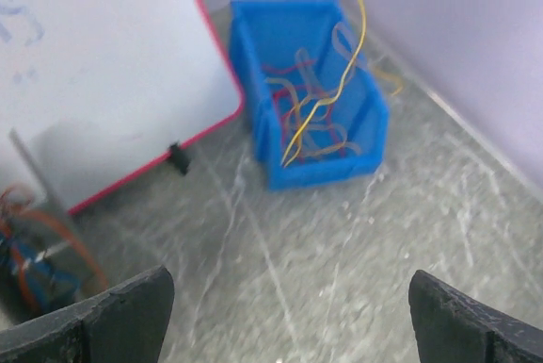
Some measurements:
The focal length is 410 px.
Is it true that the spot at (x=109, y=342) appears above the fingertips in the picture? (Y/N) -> N.
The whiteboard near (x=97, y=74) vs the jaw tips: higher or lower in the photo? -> In the photo, the whiteboard near (x=97, y=74) appears higher than the jaw tips.
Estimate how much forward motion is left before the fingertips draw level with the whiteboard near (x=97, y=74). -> That'd be 32.2cm.
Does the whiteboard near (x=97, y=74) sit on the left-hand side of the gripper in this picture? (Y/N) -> Y.
